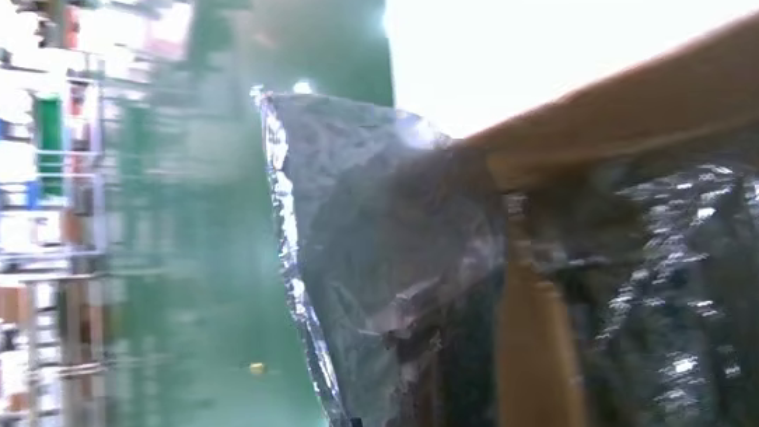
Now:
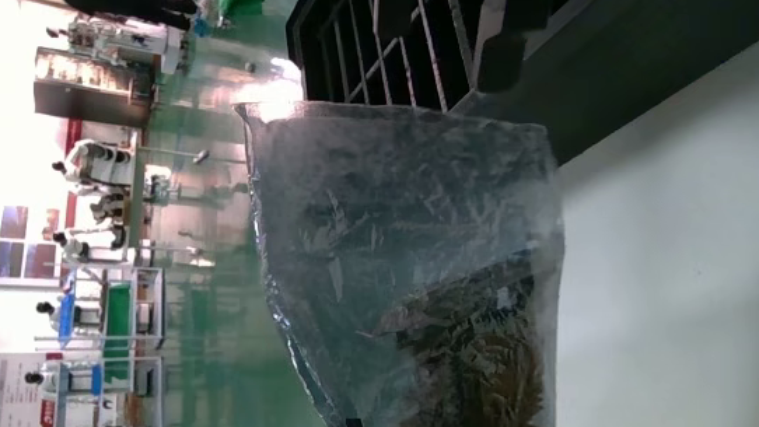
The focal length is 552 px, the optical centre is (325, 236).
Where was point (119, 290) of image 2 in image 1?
[50, 103]
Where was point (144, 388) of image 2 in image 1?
[83, 206]
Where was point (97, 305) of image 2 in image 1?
[26, 119]
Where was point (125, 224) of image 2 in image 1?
[49, 20]
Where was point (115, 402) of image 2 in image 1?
[52, 219]
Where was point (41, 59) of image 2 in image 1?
out of view
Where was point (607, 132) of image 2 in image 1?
out of view
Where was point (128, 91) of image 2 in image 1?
out of view
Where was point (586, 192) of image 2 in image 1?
out of view
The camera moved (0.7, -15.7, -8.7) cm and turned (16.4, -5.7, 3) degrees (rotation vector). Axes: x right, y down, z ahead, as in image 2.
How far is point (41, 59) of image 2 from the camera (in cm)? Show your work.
In image 1: out of view, so can't triangulate
Estimated depth ≈ 649.3 cm
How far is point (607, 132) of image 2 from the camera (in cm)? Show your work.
In image 1: out of view, so can't triangulate
Estimated depth ≈ 45.4 cm
